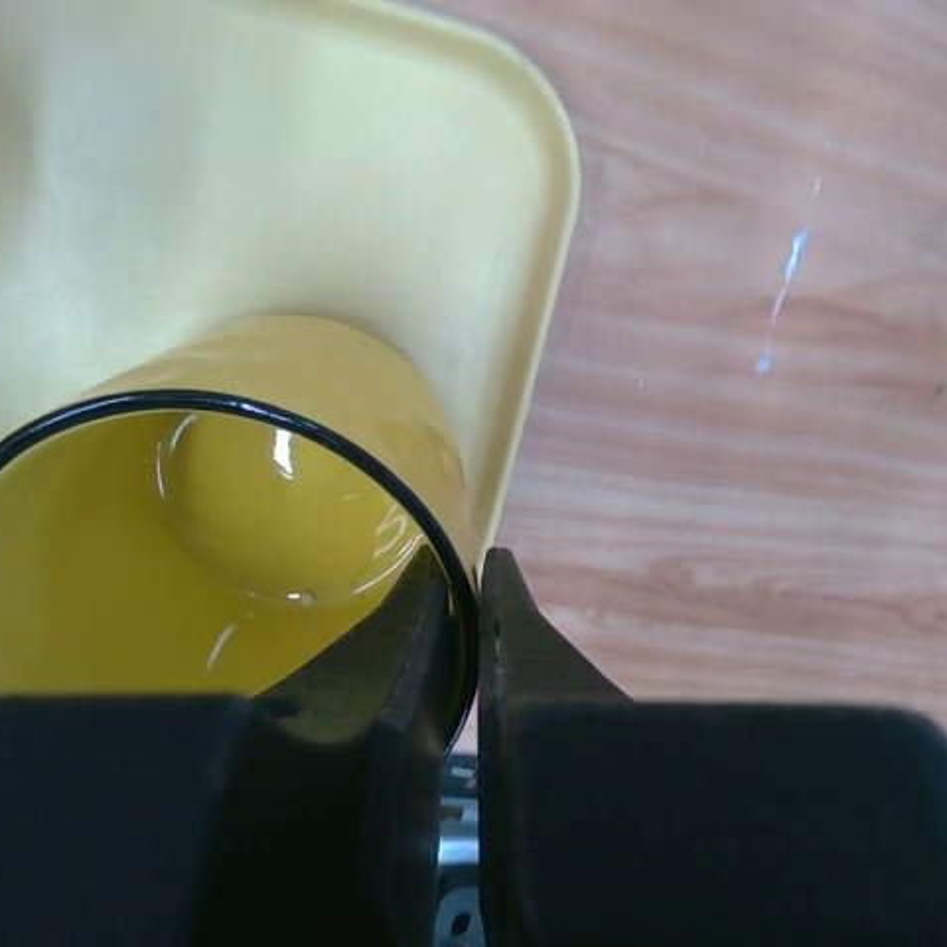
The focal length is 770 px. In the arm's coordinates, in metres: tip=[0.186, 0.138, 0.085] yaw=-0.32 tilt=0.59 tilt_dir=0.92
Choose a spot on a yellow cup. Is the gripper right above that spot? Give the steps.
Yellow cup: pixel (194, 527)
Spot straight below the gripper: (424, 460)
Error right in the image ≈ -0.060 m
Error up in the image ≈ -0.008 m
Image right, in the arm's axes = (cos(yaw), sin(yaw)) = (cos(-0.32), sin(-0.32)) = (0.949, -0.315)
Image up, in the arm's axes = (-sin(yaw), cos(yaw)) = (0.315, 0.949)
Move = error right · image right + error up · image up = -0.060 · (0.949, -0.315) + (-0.008) · (0.315, 0.949) = (-0.059, 0.011) m
New position = tip + move = (0.186, 0.138) + (-0.059, 0.011) = (0.127, 0.149) m
Length of the move = √((-0.059)² + 0.011²) = 0.060 m
Lined up (within 0.02 m)? 0.060 ≥ 0.02, so no
